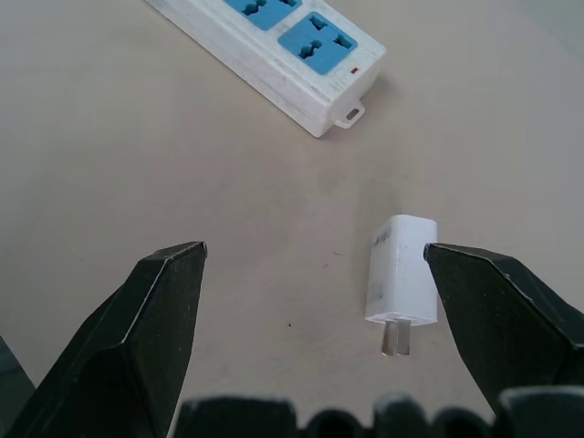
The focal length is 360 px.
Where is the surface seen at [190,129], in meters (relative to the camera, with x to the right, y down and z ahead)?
(-0.056, -0.052, 0.208)

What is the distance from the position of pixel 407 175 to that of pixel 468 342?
0.148 metres

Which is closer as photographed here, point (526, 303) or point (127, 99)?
point (526, 303)

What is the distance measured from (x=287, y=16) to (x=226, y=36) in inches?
1.40

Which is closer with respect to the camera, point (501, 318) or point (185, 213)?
point (501, 318)

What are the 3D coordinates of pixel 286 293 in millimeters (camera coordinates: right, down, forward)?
(-1, 37, 181)

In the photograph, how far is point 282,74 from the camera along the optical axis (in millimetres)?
190

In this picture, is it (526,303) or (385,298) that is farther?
(385,298)

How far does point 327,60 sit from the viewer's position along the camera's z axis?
19.2 centimetres

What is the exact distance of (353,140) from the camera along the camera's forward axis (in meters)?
0.221

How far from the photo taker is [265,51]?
190mm

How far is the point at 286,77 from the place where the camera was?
0.623 feet

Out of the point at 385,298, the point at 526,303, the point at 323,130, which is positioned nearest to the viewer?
the point at 526,303

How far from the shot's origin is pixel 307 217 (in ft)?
0.650

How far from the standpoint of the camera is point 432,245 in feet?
0.335

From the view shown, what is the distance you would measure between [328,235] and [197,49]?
0.468ft

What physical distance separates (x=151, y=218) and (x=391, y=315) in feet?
0.413

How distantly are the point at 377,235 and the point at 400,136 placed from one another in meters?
0.077

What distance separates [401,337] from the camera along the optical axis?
170mm

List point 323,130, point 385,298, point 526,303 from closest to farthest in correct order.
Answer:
point 526,303 < point 385,298 < point 323,130

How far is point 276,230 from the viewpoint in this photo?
0.634ft

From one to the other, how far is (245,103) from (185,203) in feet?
0.239

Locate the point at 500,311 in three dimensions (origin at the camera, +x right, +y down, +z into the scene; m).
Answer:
(0.042, 0.018, 0.071)
